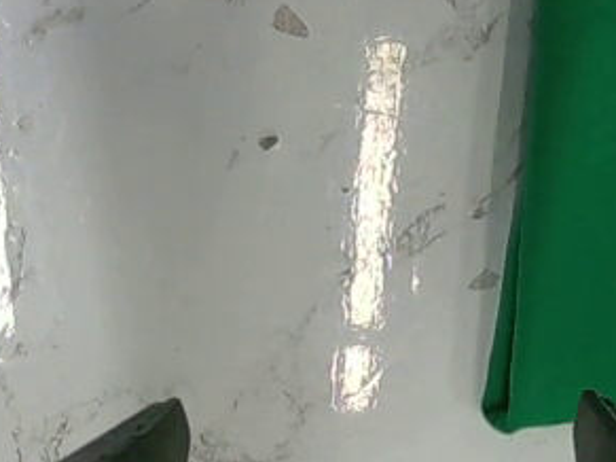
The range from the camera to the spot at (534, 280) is 26.5 cm.
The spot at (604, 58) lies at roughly 24.3 cm from the camera.
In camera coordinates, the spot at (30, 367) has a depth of 25.1 cm.
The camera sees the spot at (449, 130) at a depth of 25.5 cm.
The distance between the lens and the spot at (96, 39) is 22.7 cm.
